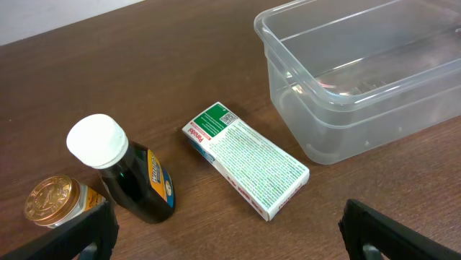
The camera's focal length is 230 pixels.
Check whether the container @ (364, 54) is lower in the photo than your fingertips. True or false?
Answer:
False.
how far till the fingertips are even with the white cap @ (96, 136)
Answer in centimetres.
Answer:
5.1
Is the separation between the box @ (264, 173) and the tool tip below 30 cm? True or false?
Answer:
True.
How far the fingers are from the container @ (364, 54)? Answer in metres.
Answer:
0.304
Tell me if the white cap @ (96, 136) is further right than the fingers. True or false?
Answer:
False.
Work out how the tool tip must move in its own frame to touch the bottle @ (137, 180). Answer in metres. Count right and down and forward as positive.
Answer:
[-0.066, 0.031, 0.061]
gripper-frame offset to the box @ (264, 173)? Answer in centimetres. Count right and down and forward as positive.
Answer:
[2.8, 4.8, 9.1]
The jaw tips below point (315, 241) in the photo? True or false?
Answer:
False.
